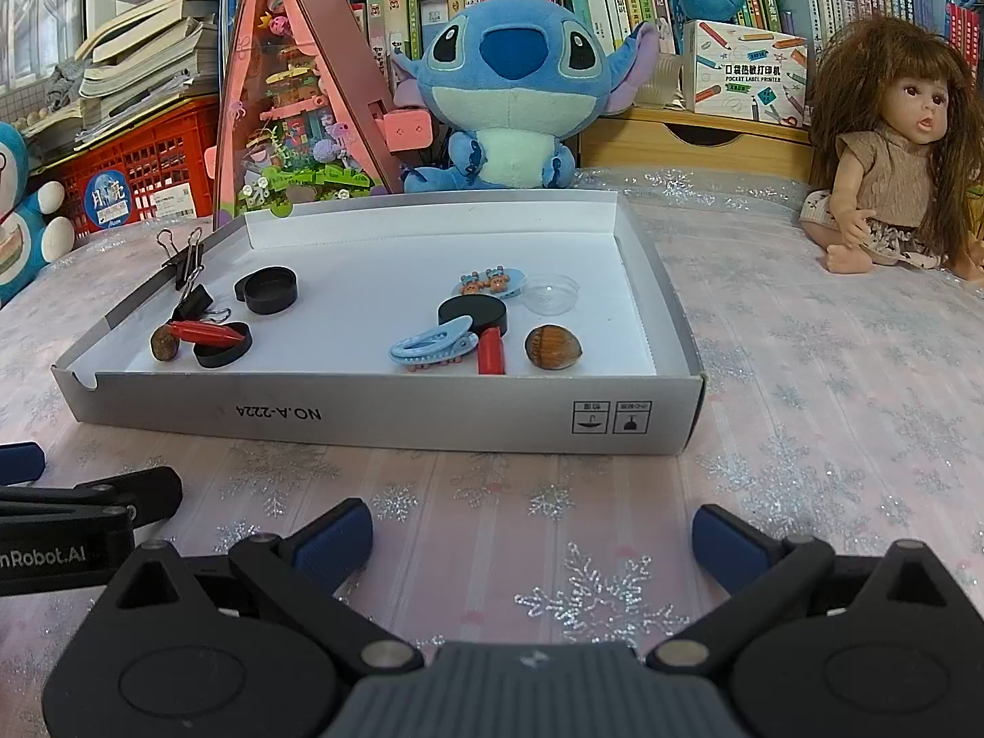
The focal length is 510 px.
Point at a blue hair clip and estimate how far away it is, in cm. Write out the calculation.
Location: (442, 345)
Endpoints: (399, 363), (472, 333)
Size in pixels = sqrt((472 - 399)**2 + (363 - 333)**2) = 79 px
Actual size ~ 3.5 cm
Depth = focal length * actual size / size in pixels = 510 * 3.5 / 79 = 22.6 cm
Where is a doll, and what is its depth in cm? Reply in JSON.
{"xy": [898, 125], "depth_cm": 29.7}
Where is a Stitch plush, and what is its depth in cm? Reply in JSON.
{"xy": [514, 72], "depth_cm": 30.4}
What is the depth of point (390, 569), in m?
0.14
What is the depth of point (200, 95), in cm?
37.5
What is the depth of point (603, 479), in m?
0.17
